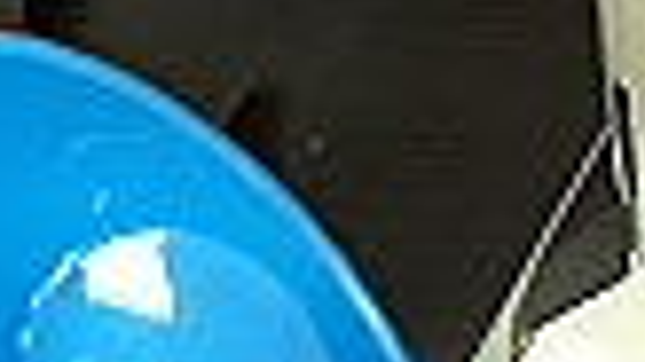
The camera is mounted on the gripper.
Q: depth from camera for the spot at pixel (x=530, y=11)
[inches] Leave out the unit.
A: 17.0
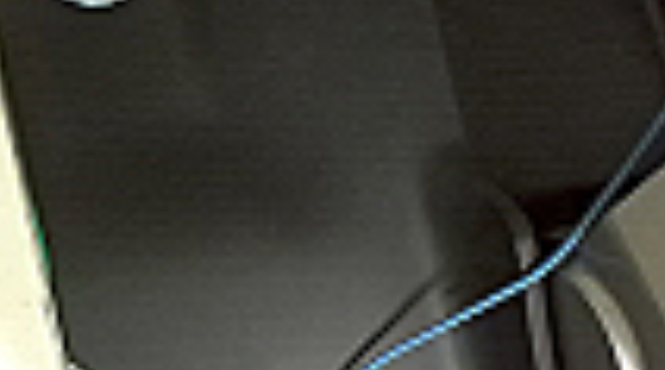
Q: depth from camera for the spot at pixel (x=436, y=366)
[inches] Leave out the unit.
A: 11.6
